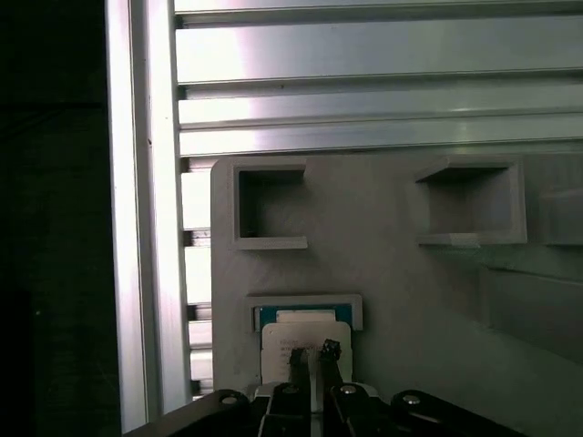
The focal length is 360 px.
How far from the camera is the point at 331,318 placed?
17.4 centimetres

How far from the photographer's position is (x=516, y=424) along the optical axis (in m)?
0.189

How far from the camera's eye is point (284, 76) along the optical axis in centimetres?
19.9

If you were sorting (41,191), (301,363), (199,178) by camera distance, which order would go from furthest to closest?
(41,191), (199,178), (301,363)

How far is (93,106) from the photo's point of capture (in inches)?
40.04

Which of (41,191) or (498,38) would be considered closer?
(498,38)

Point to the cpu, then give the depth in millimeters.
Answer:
(291,335), 172 millimeters

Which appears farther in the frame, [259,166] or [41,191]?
[41,191]

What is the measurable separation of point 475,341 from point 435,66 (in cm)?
15.2

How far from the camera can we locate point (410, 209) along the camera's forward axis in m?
0.191

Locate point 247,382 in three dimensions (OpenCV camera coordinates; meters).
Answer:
(-0.022, 0.082, 0.185)

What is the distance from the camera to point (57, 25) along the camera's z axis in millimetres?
1025

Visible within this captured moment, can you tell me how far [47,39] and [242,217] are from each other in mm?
1217

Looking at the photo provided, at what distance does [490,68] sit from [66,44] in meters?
1.196

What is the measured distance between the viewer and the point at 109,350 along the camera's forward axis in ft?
3.307

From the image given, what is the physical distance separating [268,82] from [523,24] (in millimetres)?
148

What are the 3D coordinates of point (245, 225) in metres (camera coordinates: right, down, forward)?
(-0.020, 0.001, 0.164)

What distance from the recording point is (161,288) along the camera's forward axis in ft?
0.635

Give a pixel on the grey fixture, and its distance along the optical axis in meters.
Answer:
(401, 291), 0.189 meters
